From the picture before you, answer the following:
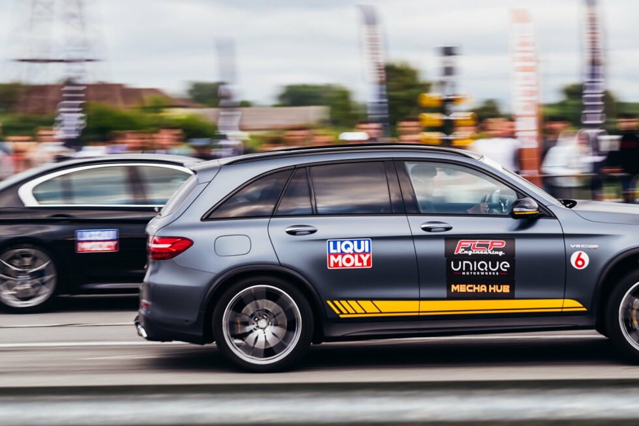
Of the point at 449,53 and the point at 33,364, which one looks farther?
the point at 449,53

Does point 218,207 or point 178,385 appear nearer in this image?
point 178,385

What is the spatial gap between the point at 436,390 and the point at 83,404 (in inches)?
43.3

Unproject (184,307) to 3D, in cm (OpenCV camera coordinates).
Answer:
(-95, 66, 694)

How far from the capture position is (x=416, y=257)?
6.83 meters

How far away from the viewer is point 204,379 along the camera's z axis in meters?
6.75

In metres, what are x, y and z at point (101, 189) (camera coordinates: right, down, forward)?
(-2.32, -0.25, 10.59)

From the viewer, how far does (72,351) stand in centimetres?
827

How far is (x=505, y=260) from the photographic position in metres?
6.79

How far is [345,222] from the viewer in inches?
274

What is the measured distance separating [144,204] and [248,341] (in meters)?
3.90

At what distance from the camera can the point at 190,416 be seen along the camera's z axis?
306 cm

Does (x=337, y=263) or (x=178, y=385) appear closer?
(x=178, y=385)

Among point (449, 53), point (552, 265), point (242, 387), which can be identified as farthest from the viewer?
point (449, 53)

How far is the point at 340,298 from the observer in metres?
6.87

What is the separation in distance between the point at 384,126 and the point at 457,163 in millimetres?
11131

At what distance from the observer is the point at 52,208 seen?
34.6 feet

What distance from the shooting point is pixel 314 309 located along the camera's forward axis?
22.8 ft

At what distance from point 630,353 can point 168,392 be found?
4.57 meters

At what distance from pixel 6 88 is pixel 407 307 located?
163ft

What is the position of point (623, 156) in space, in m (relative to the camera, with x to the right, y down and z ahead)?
(4.41, -0.82, 14.01)

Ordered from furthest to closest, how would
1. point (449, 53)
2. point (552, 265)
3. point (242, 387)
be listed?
point (449, 53), point (552, 265), point (242, 387)

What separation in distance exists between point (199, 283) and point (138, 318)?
63 centimetres
